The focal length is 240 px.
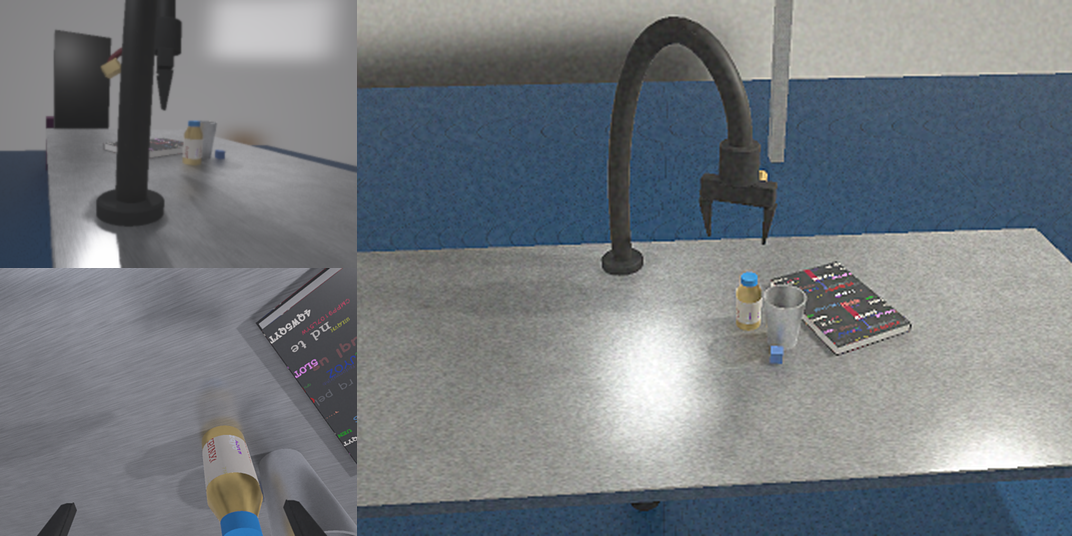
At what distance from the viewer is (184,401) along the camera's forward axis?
0.240m

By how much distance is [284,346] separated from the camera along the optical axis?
0.619 feet

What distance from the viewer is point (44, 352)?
0.214 metres

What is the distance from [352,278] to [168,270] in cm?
12.5

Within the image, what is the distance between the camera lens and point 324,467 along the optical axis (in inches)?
11.45

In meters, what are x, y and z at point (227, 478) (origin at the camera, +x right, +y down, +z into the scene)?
(0.041, 0.063, 0.201)

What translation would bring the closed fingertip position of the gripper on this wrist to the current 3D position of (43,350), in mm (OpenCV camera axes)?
(-119, -95, 94)

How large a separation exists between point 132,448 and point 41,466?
119 mm

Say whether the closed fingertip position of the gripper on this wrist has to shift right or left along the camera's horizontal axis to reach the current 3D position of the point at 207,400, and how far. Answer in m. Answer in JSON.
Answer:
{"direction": "right", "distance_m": 0.028}

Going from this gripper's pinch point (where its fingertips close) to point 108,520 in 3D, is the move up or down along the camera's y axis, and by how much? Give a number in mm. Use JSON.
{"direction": "down", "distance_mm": 125}

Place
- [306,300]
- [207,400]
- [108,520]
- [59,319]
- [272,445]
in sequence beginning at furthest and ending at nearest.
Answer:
1. [108,520]
2. [272,445]
3. [207,400]
4. [59,319]
5. [306,300]

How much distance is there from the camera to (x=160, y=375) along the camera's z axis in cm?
22.5

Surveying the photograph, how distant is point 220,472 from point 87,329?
0.165 metres

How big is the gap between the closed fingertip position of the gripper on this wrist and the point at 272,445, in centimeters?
18.6

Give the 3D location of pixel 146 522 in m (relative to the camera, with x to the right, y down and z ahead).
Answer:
(-0.048, 0.179, 0.360)

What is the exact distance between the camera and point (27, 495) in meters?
0.326

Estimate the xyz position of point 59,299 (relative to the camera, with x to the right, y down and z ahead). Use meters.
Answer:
(-0.093, -0.080, 0.189)

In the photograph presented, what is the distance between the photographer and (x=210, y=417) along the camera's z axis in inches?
9.88

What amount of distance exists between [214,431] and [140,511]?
17.8 cm

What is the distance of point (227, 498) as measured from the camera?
0.192 m

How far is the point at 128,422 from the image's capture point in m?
0.256

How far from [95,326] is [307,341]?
0.169m

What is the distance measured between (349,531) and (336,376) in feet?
0.397

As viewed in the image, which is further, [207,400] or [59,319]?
[207,400]

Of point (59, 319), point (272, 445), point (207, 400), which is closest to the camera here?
point (59, 319)

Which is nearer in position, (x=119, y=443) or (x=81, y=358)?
(x=81, y=358)
